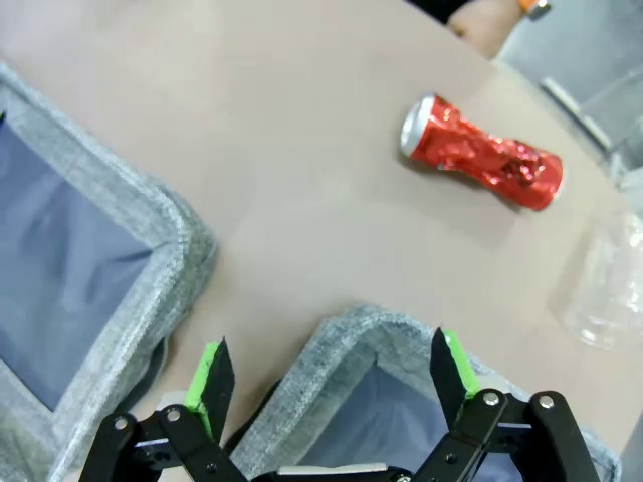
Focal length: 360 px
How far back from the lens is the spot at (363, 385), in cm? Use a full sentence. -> From the lens, the spot at (363, 385) is about 23.6 centimetres away.
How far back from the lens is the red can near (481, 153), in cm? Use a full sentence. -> From the lens, the red can near (481, 153) is about 23.1 centimetres away.
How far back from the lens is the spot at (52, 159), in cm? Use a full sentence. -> From the lens, the spot at (52, 159) is about 22.2 centimetres away.
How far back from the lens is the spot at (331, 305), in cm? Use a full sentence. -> From the lens, the spot at (331, 305) is about 24.8 centimetres away.
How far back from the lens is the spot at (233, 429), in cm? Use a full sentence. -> From the lens, the spot at (233, 429) is about 22.7 centimetres away.
